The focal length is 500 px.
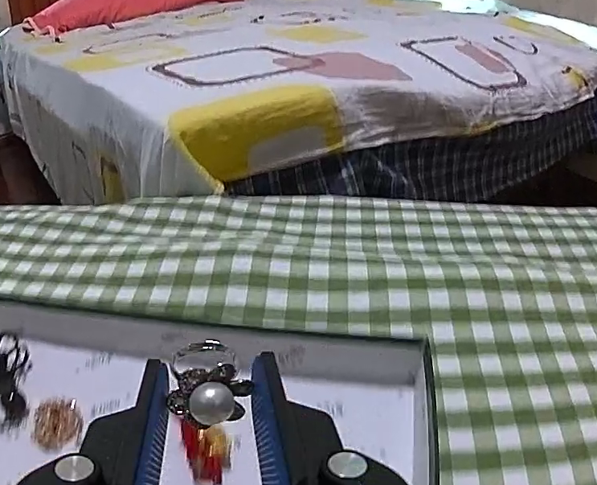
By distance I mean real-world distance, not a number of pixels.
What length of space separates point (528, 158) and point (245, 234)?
2.506 feet

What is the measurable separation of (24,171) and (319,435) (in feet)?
7.211

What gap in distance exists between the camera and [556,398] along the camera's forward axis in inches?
10.44

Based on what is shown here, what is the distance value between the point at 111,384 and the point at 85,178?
2.185ft

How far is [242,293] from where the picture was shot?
1.151ft

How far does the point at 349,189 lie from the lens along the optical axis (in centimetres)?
63.2

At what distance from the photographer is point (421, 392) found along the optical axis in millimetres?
251

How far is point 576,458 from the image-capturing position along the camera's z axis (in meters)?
0.227

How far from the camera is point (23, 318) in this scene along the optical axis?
302mm

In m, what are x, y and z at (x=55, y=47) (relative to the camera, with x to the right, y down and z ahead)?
(-0.721, -0.614, 1.296)

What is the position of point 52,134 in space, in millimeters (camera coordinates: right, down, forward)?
(-562, -257, 1022)

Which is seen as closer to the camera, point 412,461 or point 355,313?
point 412,461

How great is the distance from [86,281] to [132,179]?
0.262 m

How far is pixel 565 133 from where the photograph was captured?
1.037 metres

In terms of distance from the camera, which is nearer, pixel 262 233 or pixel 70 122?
pixel 262 233

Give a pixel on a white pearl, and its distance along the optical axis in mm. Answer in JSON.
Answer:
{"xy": [210, 402], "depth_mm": 119}

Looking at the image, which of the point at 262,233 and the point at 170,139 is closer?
the point at 262,233

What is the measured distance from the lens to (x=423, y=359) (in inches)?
10.22

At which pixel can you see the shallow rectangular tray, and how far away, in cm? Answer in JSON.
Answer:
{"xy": [423, 408], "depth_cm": 23.9}
